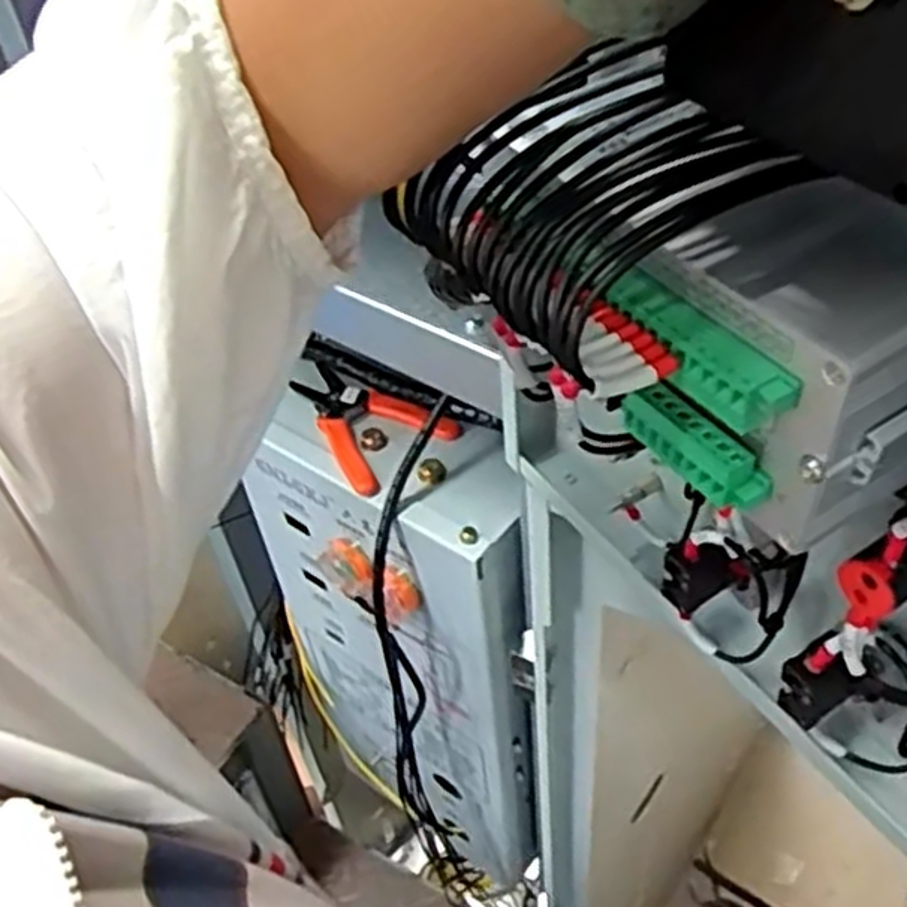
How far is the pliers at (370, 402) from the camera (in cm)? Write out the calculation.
Opposite edges: (292, 381), (373, 496)
True size across the line of sight ≈ 11.4 cm
Size in pixels = √((373 − 292)² + (496 − 381)²) = 141 px
Focal length ≈ 950 px
Depth = focal length × true size / size in pixels = 950 × 11.4 / 141 = 76.8 cm
